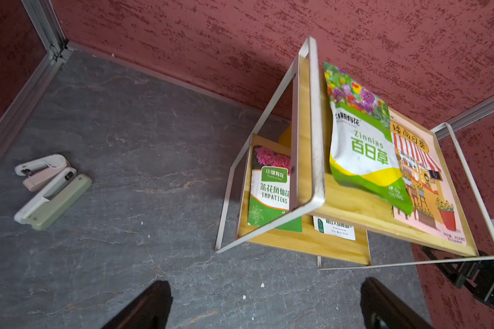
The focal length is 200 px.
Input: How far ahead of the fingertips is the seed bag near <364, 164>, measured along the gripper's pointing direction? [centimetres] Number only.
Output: 13.8
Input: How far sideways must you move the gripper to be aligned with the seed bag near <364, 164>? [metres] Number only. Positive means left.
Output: -0.109
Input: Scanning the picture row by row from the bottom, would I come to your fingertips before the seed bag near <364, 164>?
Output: yes
